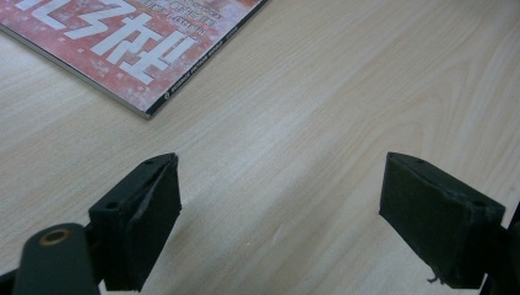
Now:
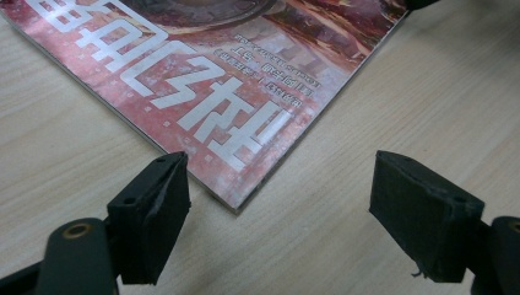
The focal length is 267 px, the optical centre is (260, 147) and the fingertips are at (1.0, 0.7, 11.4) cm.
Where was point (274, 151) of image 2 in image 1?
[179, 68]
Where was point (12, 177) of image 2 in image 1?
out of view
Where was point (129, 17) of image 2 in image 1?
out of view
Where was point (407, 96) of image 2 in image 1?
[301, 27]
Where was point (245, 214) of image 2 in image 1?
[157, 119]
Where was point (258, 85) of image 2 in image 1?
[166, 19]
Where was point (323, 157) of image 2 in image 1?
[226, 74]
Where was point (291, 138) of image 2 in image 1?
[195, 58]
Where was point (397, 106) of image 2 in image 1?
[292, 34]
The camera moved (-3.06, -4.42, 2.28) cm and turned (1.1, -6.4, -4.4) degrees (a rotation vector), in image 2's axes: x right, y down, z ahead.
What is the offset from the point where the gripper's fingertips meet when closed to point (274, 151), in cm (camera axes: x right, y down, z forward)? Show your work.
Match in image 1: (179, 68)
Lens distortion: small
Without the rotation = (179, 68) rotated by (-1.1, 6.4, 4.4) degrees = (217, 71)
Parallax in y = 71 − 151 = -80 px
Pixels from centre = 71 − 147 = -76 px
Depth = (focal length × move down − pixels from centre × move ahead) ÷ parallax = (267 × (-4.42) − (-76) × 2.28) ÷ (-80) = (-1180.14 − (-173.28)) ÷ (-80) = -1006.86 ÷ (-80) = 12.6 cm
Right of the camera = (x − centre x) × depth ÷ focal length = (274 − 260) × 12.6 ÷ 267 = 0.7 cm
Down from the camera = (y − centre y) × depth ÷ focal length = (151 − 147) × 12.6 ÷ 267 = 0.2 cm
From the fingertips = (right, down, depth) − fingertips = (0.7, 0.2, 12.6) − (1.0, 0.7, 11.4) = (-0.3, -0.5, 1.2) cm
Would the fingertips close on that exact spot? maybe
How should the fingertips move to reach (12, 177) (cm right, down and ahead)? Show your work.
Match in image 1: out of view, so can't triangulate
Depth ≈ 11.5 cm
Right of the camera = (x − centre x) × depth ÷ focal length = (12 − 260) × 11.5 ÷ 267 = -10.7 cm
Down from the camera = (y − centre y) × depth ÷ focal length = (177 − 147) × 11.5 ÷ 267 = 1.3 cm
From the fingertips = (right, down, depth) − fingertips = (-10.7, 1.3, 11.5) − (1.0, 0.7, 11.4) = (-11.7, 0.6, 0.1) cm
Would the fingertips close on that exact spot? no
